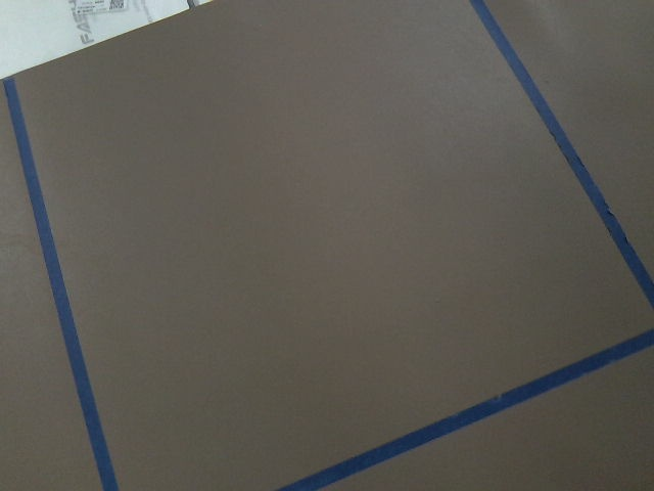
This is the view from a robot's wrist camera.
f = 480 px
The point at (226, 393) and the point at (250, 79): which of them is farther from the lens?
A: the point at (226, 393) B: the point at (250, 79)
B: the point at (250, 79)

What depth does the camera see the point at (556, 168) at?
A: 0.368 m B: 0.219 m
A: 0.368 m

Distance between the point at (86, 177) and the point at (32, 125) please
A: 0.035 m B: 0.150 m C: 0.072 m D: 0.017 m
C: 0.072 m

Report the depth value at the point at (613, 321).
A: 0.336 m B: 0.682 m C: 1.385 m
A: 0.336 m

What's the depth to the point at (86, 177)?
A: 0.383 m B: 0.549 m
A: 0.383 m

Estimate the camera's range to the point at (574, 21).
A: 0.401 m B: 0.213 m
A: 0.401 m

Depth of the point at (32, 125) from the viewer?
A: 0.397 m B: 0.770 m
A: 0.397 m

